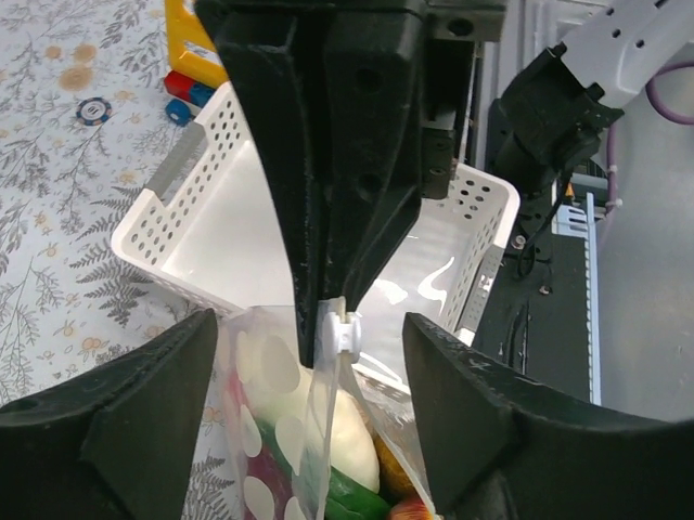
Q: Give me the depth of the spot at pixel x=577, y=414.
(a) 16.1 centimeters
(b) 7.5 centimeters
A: (b)
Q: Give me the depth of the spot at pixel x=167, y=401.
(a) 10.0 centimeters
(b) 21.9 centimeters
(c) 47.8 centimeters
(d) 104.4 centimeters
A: (a)
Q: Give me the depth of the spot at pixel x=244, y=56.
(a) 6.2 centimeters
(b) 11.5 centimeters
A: (b)
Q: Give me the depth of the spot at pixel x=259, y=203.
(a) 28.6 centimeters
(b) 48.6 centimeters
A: (b)
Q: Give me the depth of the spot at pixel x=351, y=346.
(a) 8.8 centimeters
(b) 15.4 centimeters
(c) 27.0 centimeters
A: (b)
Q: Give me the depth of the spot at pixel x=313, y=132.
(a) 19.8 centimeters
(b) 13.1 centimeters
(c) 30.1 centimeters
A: (b)
